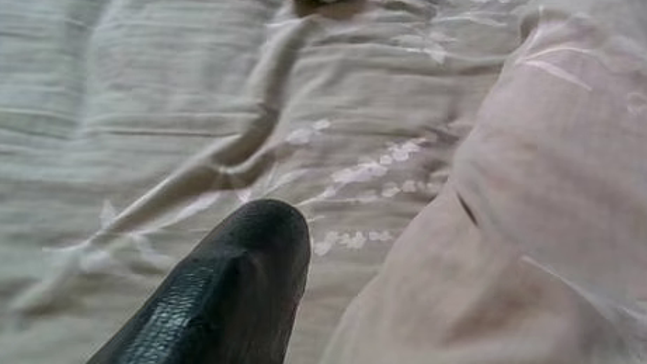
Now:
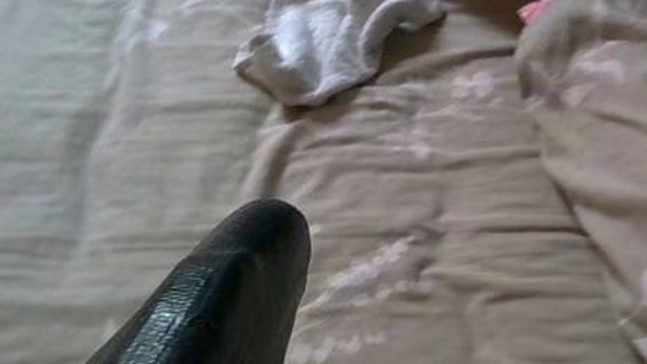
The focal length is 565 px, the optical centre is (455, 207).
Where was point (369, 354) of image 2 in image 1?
[373, 250]
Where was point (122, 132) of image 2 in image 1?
[125, 17]
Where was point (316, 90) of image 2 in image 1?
out of view
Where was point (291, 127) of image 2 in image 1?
[302, 21]
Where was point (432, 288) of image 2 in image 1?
[441, 191]
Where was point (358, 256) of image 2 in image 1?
[366, 153]
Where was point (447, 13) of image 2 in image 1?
out of view
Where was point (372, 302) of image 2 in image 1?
[378, 200]
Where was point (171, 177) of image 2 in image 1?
[175, 64]
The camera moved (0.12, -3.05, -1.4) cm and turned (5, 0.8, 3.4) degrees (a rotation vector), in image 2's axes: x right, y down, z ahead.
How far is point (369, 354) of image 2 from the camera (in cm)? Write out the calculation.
In image 1: (373, 250)
Lens distortion: small
Without the rotation = (373, 250) rotated by (-5, -0.8, -3.4) degrees = (368, 305)
Parallax in y = 305 - 354 = -49 px
Pixels from centre = 305 - 207 = 98 px
Depth = (focal length * move down - pixels from centre * move ahead) / parallax = (565 * (-3.05) - 98 * (-1.4)) / (-49) = (-1723.25 - (-137.2)) / (-49) = -1586.05 / (-49) = 32.4 cm
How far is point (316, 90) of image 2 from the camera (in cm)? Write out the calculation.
In image 1: out of view, so can't triangulate
Depth by eye ~ 43.5 cm
